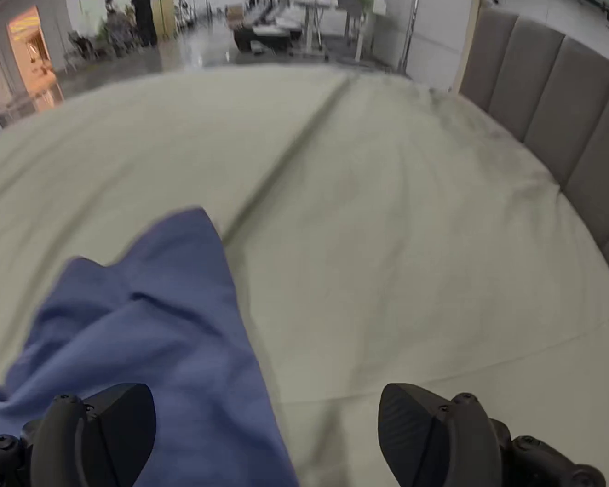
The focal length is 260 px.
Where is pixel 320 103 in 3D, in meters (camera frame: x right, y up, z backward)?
(0.033, 0.240, -0.413)

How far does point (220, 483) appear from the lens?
90 mm

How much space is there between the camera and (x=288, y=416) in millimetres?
122

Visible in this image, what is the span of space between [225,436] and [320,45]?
4.302 metres

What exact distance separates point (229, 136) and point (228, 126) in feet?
0.113

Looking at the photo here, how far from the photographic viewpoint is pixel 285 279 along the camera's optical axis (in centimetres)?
18.0

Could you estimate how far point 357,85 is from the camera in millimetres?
528

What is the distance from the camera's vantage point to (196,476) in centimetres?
9.0

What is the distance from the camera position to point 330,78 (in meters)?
0.549

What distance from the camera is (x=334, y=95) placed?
45.2 cm

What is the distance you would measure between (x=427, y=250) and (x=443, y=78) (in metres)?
2.626

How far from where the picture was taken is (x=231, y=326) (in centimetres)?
14.5

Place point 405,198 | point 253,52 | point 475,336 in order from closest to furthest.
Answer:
1. point 475,336
2. point 405,198
3. point 253,52

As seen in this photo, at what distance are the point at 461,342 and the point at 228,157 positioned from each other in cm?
28.2

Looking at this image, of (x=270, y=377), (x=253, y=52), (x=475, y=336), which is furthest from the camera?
(x=253, y=52)

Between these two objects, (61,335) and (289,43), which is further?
(289,43)

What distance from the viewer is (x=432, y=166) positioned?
31.5 cm

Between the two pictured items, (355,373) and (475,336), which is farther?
(475,336)

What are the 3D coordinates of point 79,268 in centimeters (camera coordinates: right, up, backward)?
(-17.5, -1.5, -15.3)

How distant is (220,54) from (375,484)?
4.065 meters

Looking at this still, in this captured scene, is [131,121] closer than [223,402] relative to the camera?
No

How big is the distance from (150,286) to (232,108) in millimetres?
333

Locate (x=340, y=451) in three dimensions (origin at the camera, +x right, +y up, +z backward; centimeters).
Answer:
(2.4, -11.1, -11.2)
